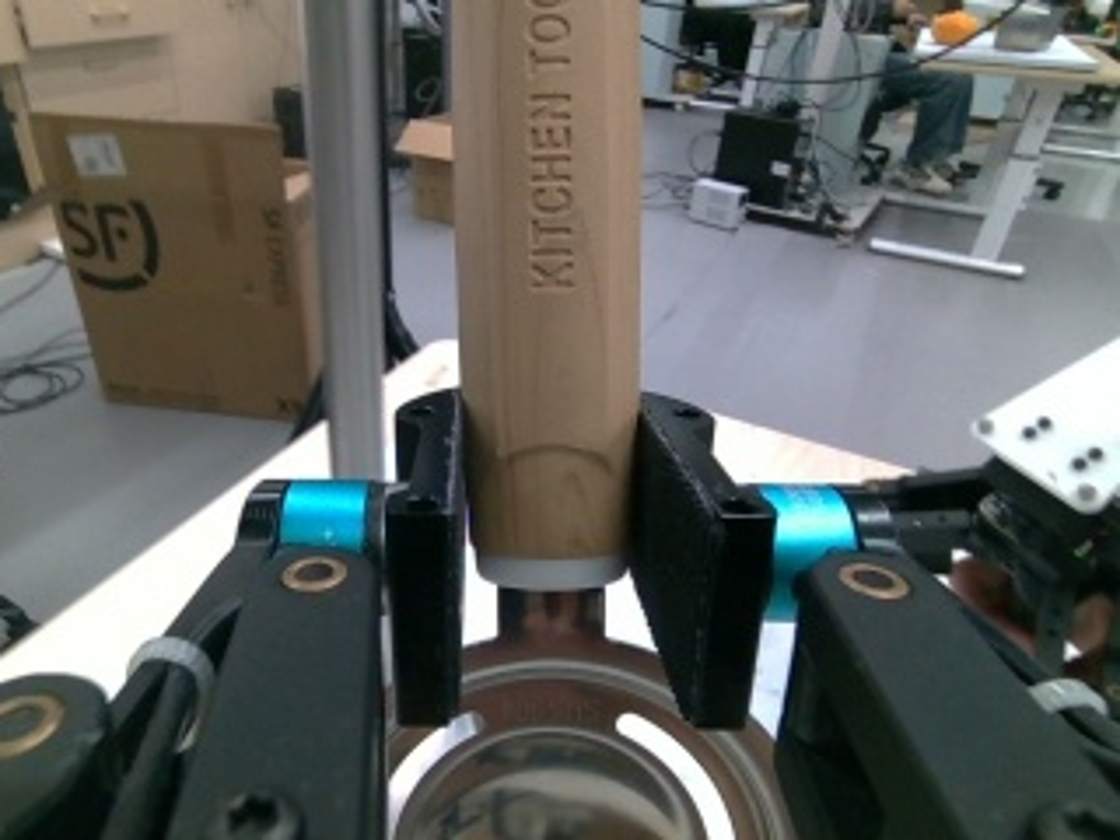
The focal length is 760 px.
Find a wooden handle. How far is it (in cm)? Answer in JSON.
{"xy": [547, 106], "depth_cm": 8.7}
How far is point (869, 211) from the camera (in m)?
3.070
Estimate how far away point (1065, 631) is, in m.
0.310
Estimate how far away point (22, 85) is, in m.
2.353
